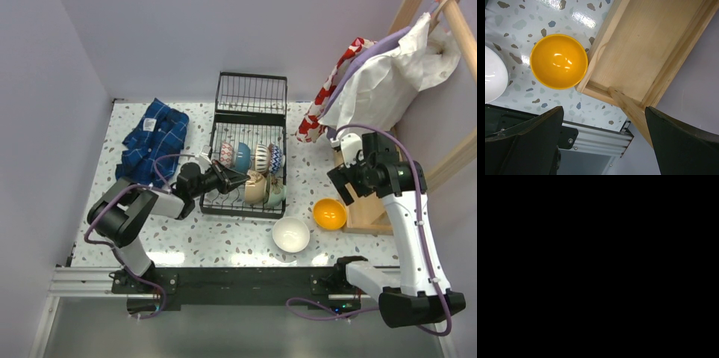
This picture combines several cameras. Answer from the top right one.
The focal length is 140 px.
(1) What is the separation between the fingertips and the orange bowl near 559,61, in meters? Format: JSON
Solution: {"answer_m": 0.211}
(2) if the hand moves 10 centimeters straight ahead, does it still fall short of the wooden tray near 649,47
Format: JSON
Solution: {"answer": true}
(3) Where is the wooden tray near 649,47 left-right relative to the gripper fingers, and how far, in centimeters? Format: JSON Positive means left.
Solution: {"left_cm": -12.4}
